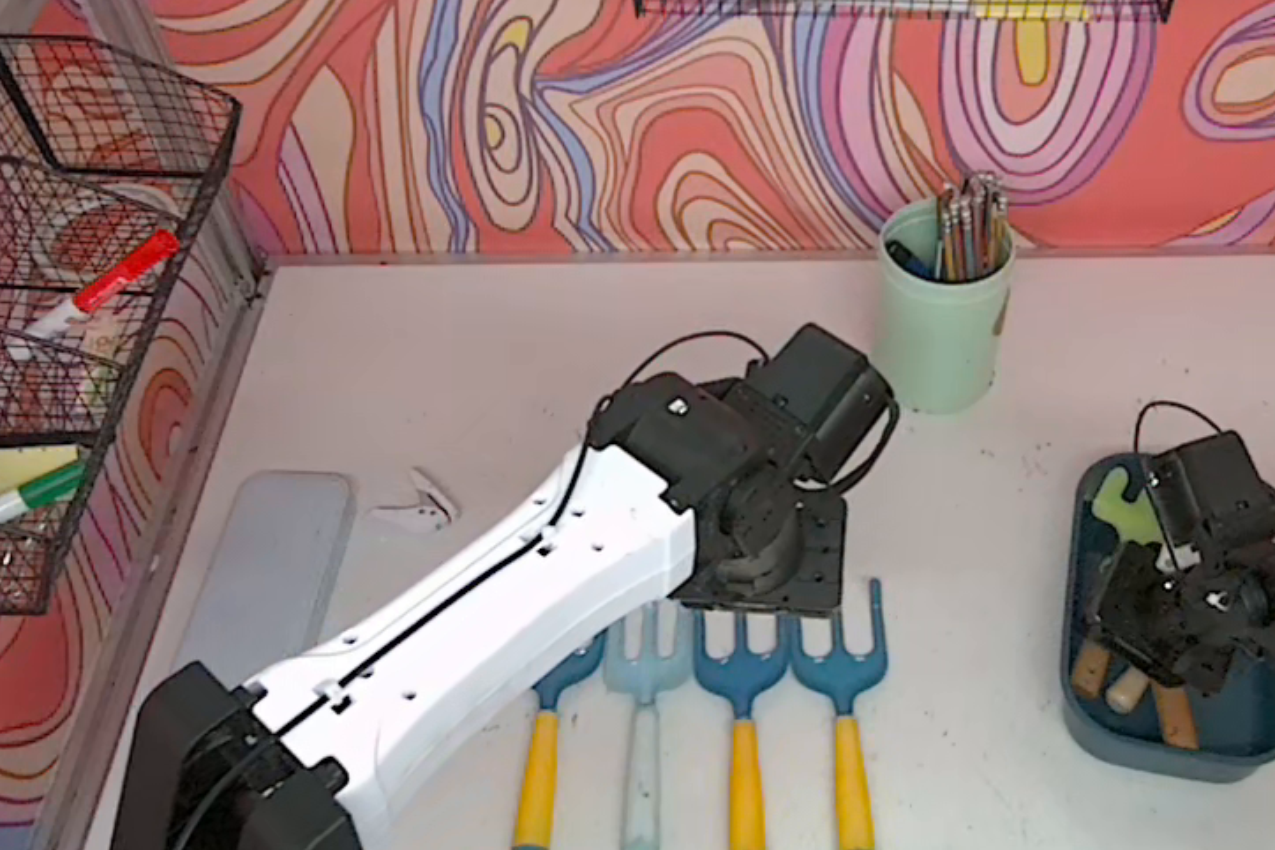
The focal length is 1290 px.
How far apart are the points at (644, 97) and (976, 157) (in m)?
0.307
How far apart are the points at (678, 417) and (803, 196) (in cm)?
67.9
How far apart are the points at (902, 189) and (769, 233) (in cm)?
13.5
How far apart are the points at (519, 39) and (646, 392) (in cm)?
61.2
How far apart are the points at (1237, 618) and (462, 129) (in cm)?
79.1
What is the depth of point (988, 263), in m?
1.041
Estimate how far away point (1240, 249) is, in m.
1.259
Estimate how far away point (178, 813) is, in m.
0.452
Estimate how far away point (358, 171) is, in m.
1.188
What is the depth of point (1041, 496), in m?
1.076
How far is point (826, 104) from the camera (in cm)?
114.8
